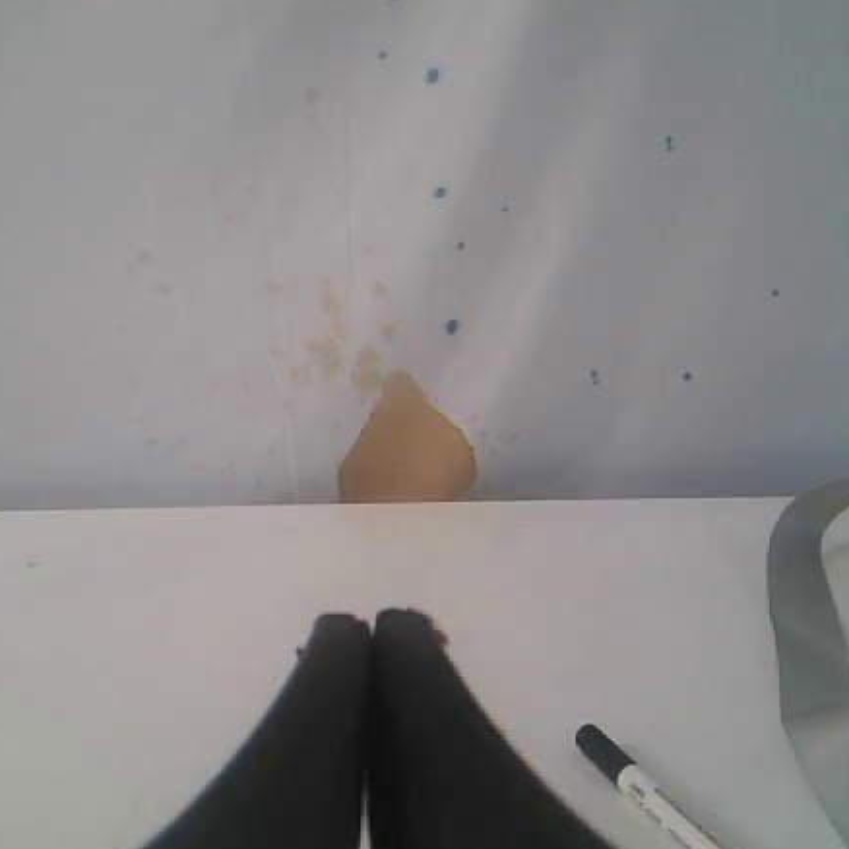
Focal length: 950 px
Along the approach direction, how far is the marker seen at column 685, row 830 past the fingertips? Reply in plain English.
Approximately 201 millimetres.
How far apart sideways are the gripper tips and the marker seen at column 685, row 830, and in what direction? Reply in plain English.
Looks like 128 millimetres right.
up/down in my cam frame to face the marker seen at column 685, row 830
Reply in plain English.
Down, in the image.
